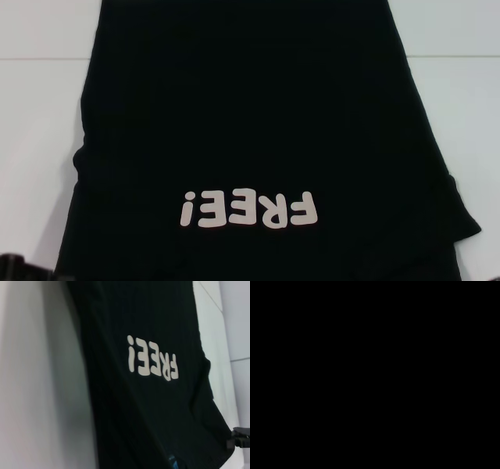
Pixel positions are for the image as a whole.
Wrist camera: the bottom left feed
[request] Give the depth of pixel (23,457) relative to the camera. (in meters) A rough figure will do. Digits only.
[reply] 0.17
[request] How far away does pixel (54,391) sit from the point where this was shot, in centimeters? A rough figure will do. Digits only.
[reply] 20
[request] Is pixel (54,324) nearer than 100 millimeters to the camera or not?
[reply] no
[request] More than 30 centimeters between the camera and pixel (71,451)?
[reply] no
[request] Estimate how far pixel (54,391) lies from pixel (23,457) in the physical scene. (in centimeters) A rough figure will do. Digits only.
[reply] 6
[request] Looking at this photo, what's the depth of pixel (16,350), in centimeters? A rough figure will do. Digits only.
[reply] 18
